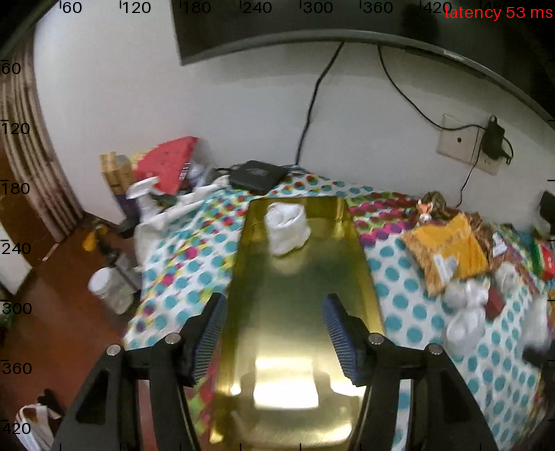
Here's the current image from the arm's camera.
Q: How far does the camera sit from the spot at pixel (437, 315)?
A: 211 millimetres.
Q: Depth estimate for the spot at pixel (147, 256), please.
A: 369 millimetres.
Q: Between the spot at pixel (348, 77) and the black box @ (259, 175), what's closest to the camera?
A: The spot at pixel (348, 77).
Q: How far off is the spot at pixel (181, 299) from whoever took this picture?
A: 276 millimetres.
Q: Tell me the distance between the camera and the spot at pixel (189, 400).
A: 175 millimetres.
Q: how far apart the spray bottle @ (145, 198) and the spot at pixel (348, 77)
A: 492 millimetres.
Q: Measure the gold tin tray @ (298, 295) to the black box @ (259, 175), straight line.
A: 289 millimetres.
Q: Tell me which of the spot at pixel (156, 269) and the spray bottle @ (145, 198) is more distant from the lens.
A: The spray bottle @ (145, 198).
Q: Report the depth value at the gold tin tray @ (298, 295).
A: 262 millimetres.
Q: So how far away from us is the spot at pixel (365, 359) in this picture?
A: 66 millimetres.
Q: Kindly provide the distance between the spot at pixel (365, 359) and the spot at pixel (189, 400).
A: 217 millimetres.
